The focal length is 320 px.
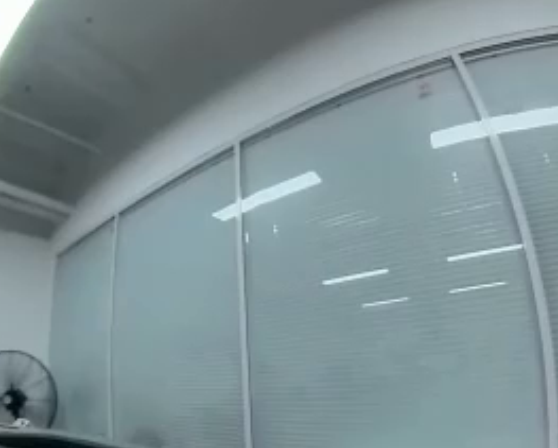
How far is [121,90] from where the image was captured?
262.7 cm

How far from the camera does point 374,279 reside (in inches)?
44.10

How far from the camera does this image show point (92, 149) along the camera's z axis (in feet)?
8.67

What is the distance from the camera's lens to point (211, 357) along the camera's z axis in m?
1.31

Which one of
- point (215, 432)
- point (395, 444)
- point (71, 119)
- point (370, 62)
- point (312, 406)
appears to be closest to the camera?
point (395, 444)

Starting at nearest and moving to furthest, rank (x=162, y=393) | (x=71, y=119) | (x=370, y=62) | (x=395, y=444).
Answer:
1. (x=395, y=444)
2. (x=162, y=393)
3. (x=370, y=62)
4. (x=71, y=119)

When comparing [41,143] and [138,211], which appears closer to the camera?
[138,211]

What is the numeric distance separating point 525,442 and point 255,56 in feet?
7.39

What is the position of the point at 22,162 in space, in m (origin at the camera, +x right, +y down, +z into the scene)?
(-2.434, -0.754, 2.679)

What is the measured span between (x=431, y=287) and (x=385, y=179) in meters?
0.46

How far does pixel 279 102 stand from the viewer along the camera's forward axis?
1.71 m

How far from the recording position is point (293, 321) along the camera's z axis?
1198 millimetres

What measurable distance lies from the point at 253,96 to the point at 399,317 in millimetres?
1408

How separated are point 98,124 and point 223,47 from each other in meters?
1.45

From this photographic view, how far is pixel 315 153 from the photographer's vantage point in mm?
1475

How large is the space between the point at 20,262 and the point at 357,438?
9.832 feet

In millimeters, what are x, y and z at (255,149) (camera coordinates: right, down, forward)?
(-114, -377, 1673)

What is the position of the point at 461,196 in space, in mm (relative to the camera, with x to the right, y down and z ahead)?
(632, -121, 1090)

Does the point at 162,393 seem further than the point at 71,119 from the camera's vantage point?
No

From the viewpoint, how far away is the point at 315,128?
153.7 centimetres

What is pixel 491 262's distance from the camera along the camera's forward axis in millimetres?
954

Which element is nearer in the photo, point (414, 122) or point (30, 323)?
point (414, 122)

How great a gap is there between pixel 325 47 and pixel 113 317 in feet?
6.44
